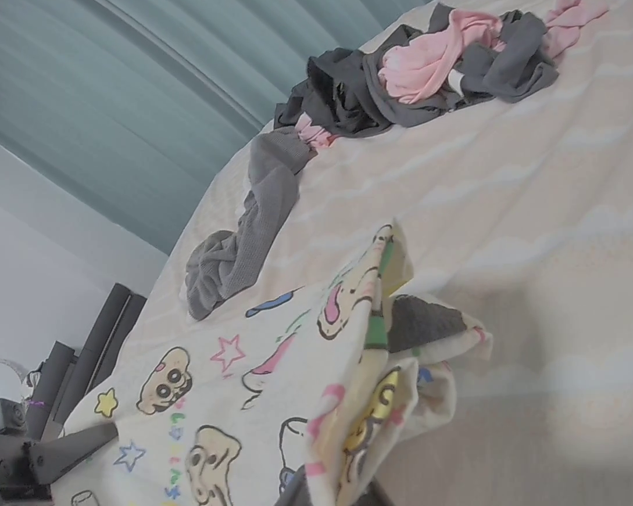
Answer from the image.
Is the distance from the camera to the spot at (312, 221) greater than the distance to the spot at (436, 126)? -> yes
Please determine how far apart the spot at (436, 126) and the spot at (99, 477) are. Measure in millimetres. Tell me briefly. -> Straight line: 419mm.
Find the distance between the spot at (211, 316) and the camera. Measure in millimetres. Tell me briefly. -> It's 432mm away.
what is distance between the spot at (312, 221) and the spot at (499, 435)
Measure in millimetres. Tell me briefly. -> The distance is about 306mm.
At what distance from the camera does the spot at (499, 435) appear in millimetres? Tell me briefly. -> The camera is 105mm from the spot at (499, 435).
